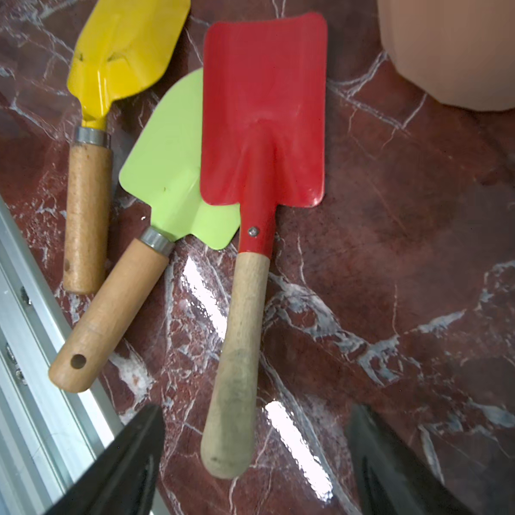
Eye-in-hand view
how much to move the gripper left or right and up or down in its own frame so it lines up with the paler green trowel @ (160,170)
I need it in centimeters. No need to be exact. It's 6 centimeters left and 5 centimeters up.
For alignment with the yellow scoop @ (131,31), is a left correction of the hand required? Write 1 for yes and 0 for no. 1
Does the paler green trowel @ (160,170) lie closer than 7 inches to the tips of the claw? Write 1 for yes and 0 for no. 1
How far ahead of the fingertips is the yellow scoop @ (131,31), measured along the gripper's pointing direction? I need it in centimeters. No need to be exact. 14 centimeters from the fingertips.
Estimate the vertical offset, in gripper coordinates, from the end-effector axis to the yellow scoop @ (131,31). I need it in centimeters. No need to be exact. Shift 12 centimeters up.
